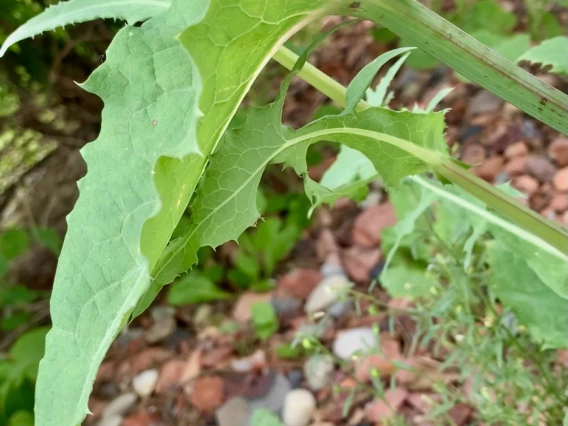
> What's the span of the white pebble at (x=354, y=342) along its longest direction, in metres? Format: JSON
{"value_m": 0.033}
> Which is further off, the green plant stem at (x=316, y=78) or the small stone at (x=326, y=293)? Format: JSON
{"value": "small stone"}
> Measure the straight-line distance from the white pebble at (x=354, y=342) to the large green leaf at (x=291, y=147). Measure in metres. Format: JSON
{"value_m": 0.331}
